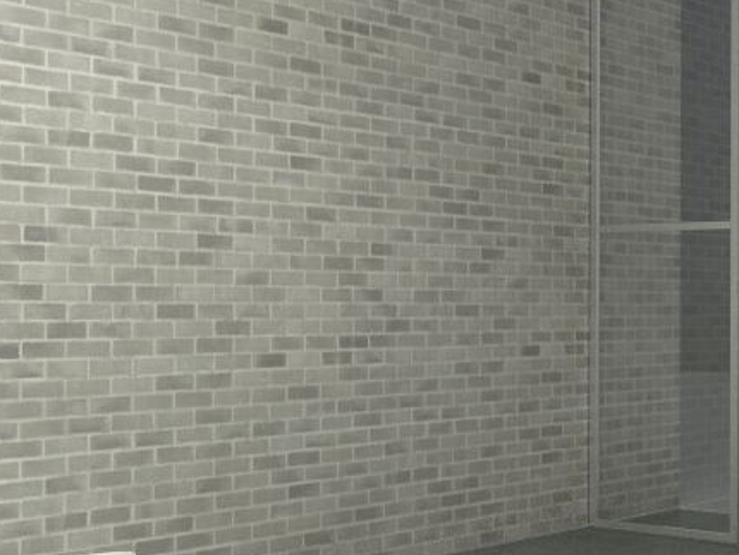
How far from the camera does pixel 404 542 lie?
880 cm

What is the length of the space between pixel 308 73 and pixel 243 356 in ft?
5.21

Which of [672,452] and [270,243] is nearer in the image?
[270,243]

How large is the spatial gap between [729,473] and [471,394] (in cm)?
177

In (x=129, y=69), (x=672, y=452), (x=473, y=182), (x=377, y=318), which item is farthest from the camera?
(x=672, y=452)

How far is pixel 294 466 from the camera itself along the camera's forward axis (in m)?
8.08

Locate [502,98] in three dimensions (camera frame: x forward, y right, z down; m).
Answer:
(9.59, 0.83, -1.12)

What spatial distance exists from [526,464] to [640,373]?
102cm

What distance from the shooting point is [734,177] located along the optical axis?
972 cm

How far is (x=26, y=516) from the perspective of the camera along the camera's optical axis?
6.70 meters

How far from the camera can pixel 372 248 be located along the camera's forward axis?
8.59 m

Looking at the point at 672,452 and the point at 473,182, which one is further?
the point at 672,452

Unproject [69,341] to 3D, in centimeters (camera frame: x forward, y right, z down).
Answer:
(690, -137, 29)

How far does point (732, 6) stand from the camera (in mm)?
9746

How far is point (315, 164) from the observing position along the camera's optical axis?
27.0 ft

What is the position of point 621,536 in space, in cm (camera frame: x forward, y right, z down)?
(996, 163, 168)

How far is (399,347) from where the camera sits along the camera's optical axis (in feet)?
28.8

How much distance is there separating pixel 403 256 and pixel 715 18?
2.73m

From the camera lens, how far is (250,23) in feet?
25.7

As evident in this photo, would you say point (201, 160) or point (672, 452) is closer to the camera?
point (201, 160)

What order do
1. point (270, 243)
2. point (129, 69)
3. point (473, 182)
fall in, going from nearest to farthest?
point (129, 69) → point (270, 243) → point (473, 182)

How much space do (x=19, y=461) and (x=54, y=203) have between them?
3.82 feet

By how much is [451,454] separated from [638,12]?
10.7 ft
